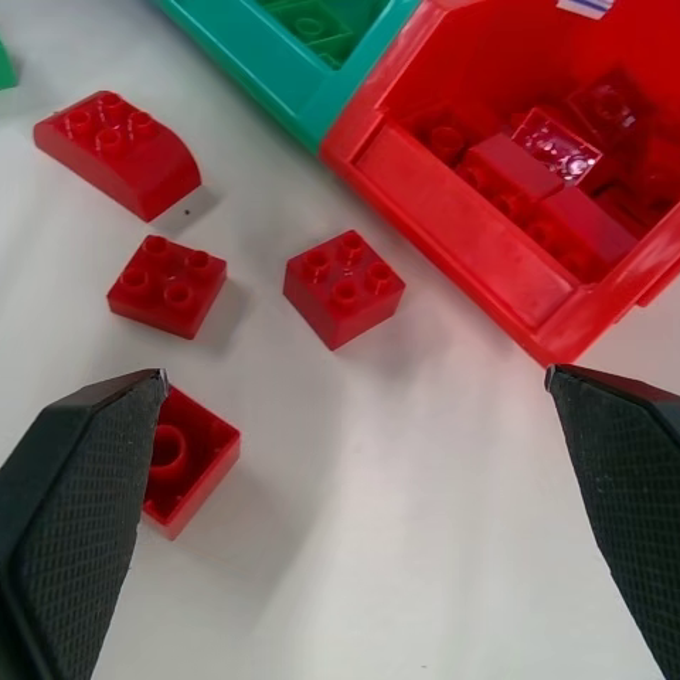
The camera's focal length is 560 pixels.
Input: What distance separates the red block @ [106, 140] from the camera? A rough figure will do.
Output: Roughly 21 centimeters.
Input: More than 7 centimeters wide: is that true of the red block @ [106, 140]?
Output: No
